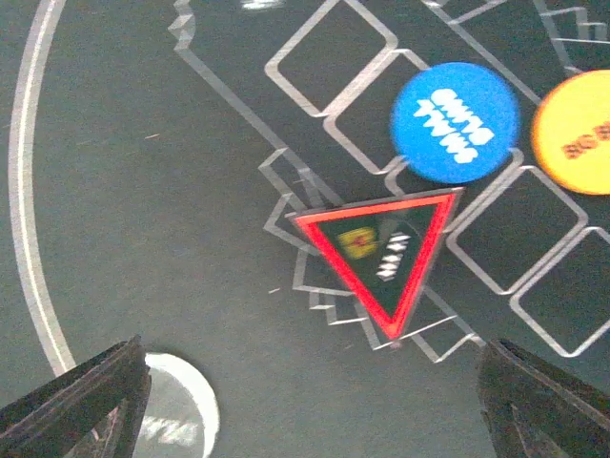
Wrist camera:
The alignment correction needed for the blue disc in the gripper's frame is 2 inches to the right and 2 inches up.
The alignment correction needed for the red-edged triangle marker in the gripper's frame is 1 inch to the right and 0 inches up.
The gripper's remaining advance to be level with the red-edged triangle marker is 2 inches.
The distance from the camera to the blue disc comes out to 6 inches.
